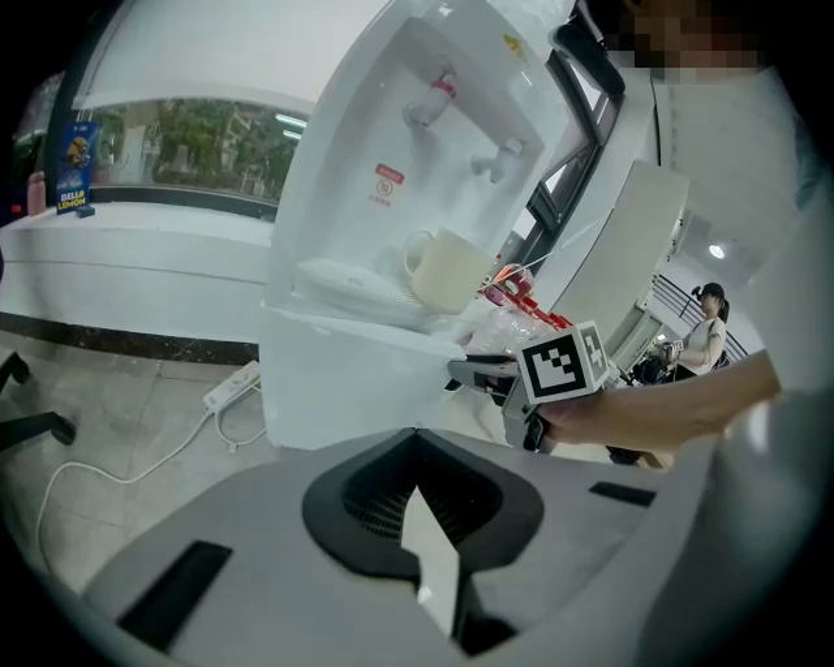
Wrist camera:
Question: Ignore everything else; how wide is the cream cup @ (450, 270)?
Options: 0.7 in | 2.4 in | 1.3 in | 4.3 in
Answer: 4.3 in

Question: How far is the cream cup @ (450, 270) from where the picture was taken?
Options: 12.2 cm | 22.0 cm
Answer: 22.0 cm

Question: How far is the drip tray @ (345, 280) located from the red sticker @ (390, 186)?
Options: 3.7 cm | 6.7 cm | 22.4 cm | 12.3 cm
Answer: 12.3 cm

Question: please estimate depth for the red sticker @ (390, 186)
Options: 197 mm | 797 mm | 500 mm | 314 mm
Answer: 197 mm

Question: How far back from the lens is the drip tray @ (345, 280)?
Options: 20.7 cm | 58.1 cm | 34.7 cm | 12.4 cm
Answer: 20.7 cm

